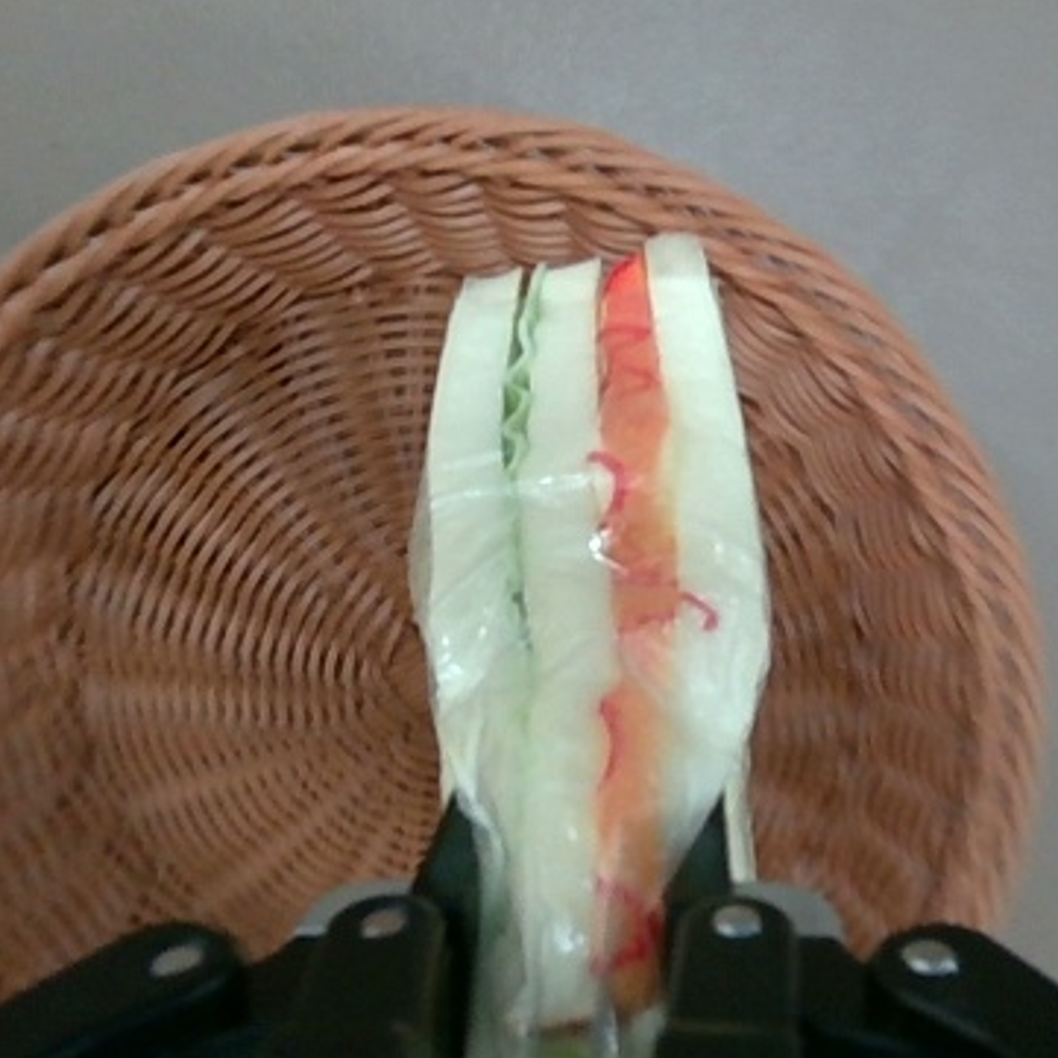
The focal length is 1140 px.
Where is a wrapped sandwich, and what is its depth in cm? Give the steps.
Pixel: (593, 599)
Endpoints: (435, 709), (763, 686)
Size in the image = sqrt((763 - 435)**2 + (709 - 686)**2) = 329 px
True size ~ 4.1 cm
Depth = focal length * true size / size in the image = 1140 * 4.1 / 329 = 14.2 cm
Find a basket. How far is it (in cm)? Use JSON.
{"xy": [118, 599], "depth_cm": 30.9}
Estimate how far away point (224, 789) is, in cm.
31.8
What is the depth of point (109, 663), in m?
0.31
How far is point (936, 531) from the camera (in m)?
0.27
